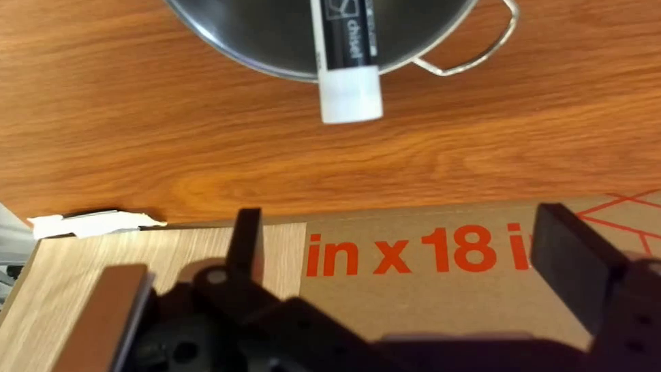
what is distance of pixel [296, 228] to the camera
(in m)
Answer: Depth: 0.344 m.
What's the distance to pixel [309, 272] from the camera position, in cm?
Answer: About 32.1 cm from the camera.
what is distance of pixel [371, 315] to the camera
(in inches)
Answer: Around 11.6 in.
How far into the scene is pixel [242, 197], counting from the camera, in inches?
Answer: Its depth is about 13.3 in.
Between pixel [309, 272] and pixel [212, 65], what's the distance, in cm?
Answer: Around 14.4 cm.
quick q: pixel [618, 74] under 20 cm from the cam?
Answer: no
